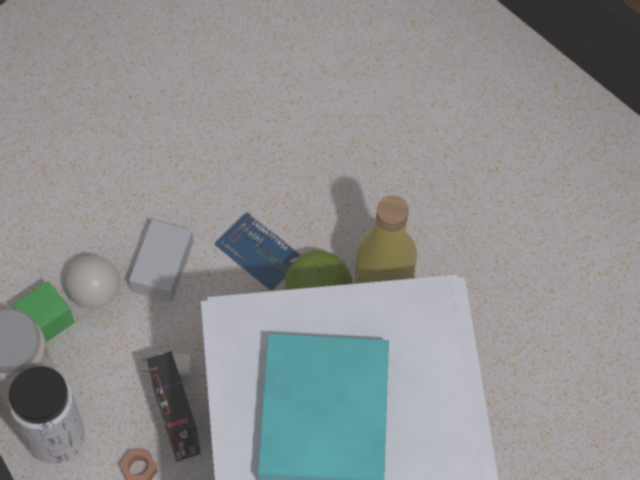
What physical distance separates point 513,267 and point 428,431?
0.40 m

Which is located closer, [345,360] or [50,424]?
[345,360]

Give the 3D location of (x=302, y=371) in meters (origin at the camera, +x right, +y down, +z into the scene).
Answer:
(-0.015, 0.112, 1.290)

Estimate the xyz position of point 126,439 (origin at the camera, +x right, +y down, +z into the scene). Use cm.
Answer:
(-19.9, 20.5, 155.7)

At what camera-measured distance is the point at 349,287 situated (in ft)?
4.45

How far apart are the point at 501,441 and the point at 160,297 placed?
39.1cm

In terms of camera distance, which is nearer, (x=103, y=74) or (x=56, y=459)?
(x=56, y=459)

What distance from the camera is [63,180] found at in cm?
169.2

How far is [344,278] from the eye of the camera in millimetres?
1581

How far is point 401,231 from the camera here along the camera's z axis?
143.8 cm

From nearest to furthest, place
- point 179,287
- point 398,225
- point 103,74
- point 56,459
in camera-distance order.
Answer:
point 398,225
point 56,459
point 179,287
point 103,74

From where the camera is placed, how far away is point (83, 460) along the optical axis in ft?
5.07

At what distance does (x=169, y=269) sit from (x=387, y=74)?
1.179ft

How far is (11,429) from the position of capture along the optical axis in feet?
5.12

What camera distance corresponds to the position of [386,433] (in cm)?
129.5

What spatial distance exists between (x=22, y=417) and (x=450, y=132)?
0.60 metres

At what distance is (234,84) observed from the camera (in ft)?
5.75
